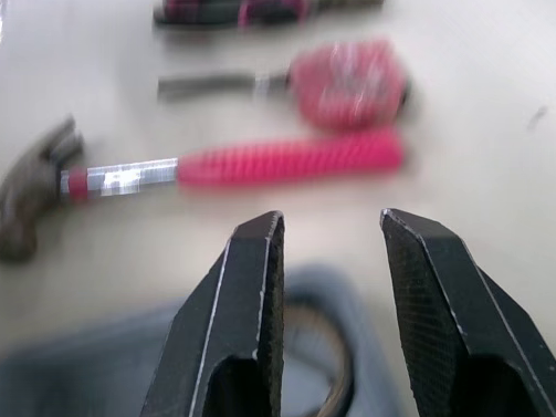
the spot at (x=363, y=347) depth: 13 centimeters.
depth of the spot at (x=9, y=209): 19 centimeters.
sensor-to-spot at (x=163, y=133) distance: 22 centimeters.
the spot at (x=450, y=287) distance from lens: 7 centimeters.
